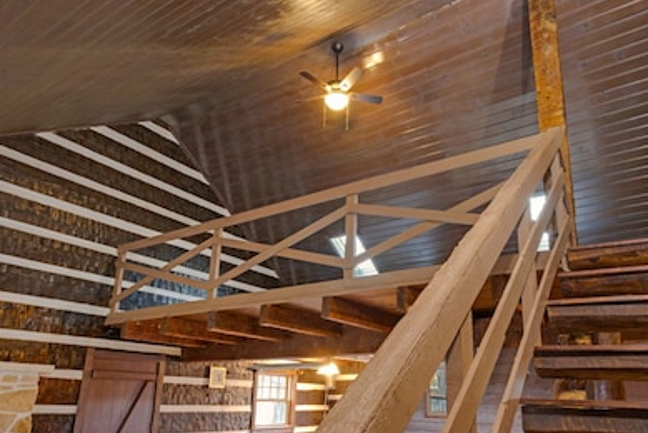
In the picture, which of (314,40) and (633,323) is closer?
(633,323)

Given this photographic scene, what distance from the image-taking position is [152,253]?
6359 millimetres

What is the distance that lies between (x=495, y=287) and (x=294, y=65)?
3519 millimetres

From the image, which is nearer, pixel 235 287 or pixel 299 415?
pixel 235 287

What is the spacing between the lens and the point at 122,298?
5673mm

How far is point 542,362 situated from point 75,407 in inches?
201

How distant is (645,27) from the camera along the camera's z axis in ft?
14.6

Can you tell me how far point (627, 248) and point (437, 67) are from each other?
338 centimetres

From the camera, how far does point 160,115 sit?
6.86 m

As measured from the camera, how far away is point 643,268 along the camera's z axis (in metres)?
2.26

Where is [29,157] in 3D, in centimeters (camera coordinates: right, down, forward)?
(-303, -58, 551)

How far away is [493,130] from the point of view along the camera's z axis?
5561 millimetres

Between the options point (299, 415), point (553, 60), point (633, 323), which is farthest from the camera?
point (299, 415)

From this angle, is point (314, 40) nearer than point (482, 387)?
No

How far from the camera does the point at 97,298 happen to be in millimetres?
5714

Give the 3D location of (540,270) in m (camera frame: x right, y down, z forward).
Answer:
(1.38, 0.35, 3.06)

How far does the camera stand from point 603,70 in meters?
4.77

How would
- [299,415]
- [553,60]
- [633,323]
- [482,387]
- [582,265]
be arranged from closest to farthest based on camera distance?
[482,387], [633,323], [582,265], [553,60], [299,415]

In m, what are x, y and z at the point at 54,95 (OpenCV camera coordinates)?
(-2.28, -1.00, 4.58)

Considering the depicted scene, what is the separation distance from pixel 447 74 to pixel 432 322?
4998mm

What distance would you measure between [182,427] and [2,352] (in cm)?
243

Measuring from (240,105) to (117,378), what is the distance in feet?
11.8

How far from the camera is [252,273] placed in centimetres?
761
